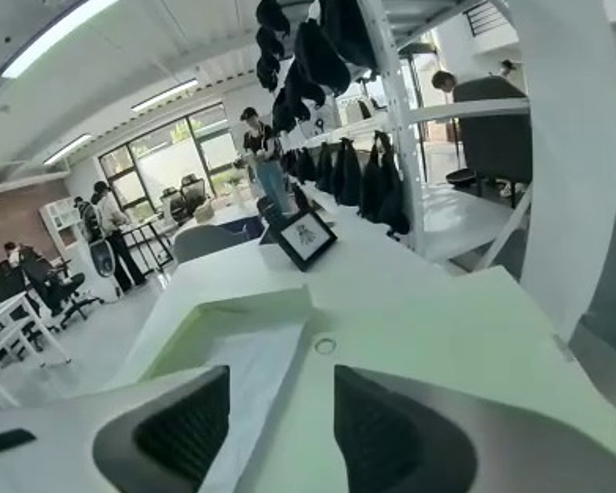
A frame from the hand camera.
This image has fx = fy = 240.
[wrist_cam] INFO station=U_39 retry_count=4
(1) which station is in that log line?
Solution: U_39
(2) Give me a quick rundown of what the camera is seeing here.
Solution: It's a bright, open workspace with white tables, office chairs and big windows, and several people are around the room. Dark items hang in rows from a white rack on the right. The gripper's two dark jaws are at the bottom of the view, over a pale tabletop.
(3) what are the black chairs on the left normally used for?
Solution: Sitting at a desk
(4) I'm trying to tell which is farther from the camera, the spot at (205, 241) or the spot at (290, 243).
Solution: the spot at (205, 241)
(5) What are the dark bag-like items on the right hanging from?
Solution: The white rack
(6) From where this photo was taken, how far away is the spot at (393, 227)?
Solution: 0.60 meters
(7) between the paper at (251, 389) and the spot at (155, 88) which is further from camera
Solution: the spot at (155, 88)
